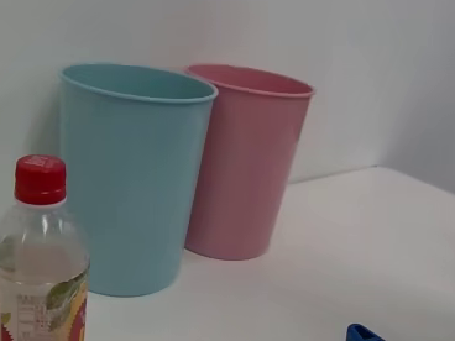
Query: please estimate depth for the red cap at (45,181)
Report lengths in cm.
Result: 29.1 cm
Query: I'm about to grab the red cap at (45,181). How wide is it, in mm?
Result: 29 mm
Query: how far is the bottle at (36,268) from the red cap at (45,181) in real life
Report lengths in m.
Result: 0.055 m
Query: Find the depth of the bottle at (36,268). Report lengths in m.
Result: 0.300 m
